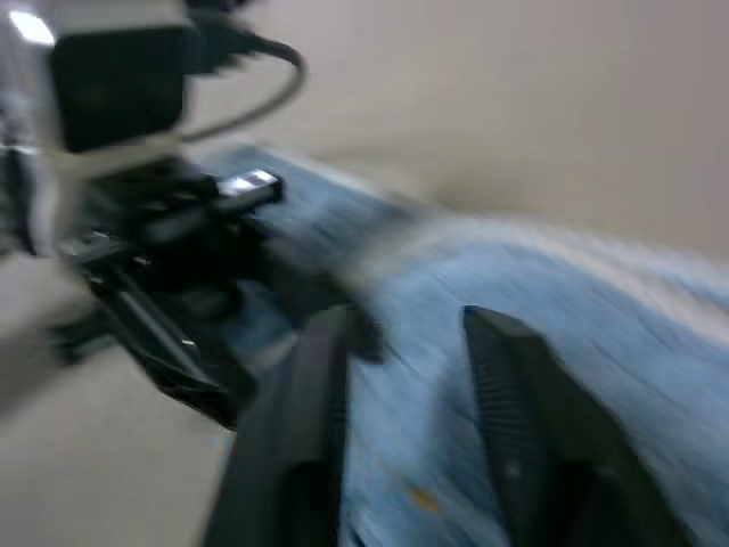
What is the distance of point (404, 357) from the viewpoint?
0.411 ft

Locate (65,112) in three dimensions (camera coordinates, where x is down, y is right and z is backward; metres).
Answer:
(-0.045, -0.083, -0.125)

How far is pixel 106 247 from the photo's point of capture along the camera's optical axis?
0.453ft

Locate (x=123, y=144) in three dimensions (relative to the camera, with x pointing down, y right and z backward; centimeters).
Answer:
(-4.2, -7.6, -14.4)

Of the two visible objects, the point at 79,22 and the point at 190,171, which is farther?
the point at 190,171

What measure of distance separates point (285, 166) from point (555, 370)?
201 millimetres

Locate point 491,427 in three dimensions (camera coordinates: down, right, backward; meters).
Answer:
(0.028, 0.024, -0.080)

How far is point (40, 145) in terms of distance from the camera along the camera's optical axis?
139mm

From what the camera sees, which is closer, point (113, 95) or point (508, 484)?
point (508, 484)

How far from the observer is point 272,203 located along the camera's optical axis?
0.184 m

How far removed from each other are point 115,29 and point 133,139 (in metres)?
0.036

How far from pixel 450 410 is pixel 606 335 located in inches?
1.65

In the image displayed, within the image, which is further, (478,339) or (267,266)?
(267,266)

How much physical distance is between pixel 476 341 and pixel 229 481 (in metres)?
0.054

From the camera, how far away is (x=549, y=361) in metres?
0.075

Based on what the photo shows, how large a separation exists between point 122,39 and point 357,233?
3.95 inches

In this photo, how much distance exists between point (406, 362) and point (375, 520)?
0.130ft

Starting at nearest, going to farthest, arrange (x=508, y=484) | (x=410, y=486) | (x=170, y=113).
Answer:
1. (x=508, y=484)
2. (x=410, y=486)
3. (x=170, y=113)

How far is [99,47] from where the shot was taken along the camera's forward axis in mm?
118

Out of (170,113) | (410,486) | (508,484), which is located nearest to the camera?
(508,484)

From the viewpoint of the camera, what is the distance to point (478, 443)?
10.0 cm

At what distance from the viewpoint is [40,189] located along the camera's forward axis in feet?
0.501

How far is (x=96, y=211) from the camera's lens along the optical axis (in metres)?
0.144
